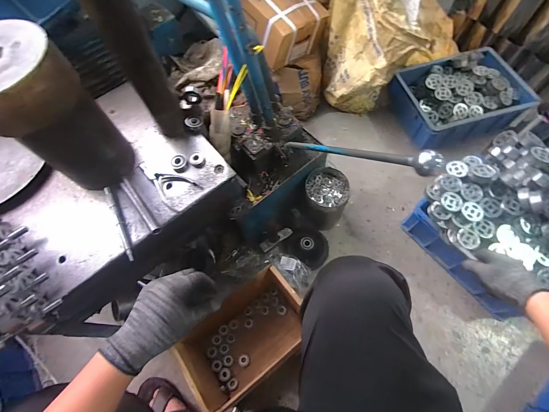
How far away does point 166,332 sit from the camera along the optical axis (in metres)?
0.39

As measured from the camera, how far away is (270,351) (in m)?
0.81

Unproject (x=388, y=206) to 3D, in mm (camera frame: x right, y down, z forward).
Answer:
(402, 1, 1024)

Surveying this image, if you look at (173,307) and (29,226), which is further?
(29,226)

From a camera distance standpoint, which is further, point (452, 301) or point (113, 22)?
point (452, 301)

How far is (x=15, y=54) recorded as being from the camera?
37.9 cm

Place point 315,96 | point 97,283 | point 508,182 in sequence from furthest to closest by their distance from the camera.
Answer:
point 315,96 > point 508,182 > point 97,283

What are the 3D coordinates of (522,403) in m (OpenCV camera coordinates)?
(0.657, 0.524, 0.770)

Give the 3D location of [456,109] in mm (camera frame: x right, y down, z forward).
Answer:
(648, -343, 1033)

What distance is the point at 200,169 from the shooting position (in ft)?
1.93

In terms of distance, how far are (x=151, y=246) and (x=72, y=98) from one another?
0.922ft

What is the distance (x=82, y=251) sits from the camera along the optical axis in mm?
529

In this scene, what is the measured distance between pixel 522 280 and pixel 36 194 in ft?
3.01

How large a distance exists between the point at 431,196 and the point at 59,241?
0.85m

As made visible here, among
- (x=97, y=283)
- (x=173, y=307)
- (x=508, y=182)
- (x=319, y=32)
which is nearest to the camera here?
(x=173, y=307)

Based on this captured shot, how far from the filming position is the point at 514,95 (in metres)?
1.05

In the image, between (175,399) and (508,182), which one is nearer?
(508,182)

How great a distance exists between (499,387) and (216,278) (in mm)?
845

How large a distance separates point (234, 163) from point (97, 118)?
1.053 ft

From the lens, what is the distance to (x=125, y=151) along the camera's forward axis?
57.0 centimetres

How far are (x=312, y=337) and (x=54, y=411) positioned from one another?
0.33 m

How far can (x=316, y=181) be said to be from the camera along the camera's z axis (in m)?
0.84

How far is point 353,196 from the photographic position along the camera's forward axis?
1.04 meters
